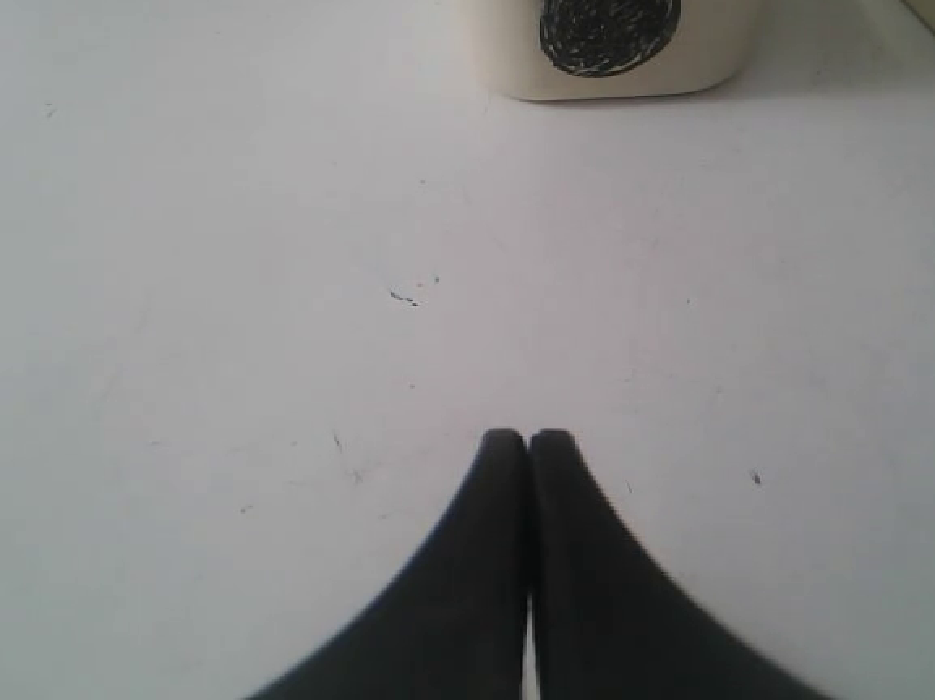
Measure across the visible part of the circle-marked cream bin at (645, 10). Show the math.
Actual span ≈ 15.2 cm
Edge pixels: (461, 11), (760, 11)
Span in the image = 760 − 461 = 299 px
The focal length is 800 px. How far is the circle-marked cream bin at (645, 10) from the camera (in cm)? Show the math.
Distance = focal length × actual span / span in the image = 800 × 15.2 / 299 = 40.7 cm
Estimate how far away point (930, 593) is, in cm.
22.7
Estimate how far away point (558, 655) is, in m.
0.07
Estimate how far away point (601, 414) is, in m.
0.28
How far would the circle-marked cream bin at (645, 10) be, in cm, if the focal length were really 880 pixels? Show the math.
Distance = focal length × actual span / span in the image = 880 × 15.2 / 299 = 44.7 cm
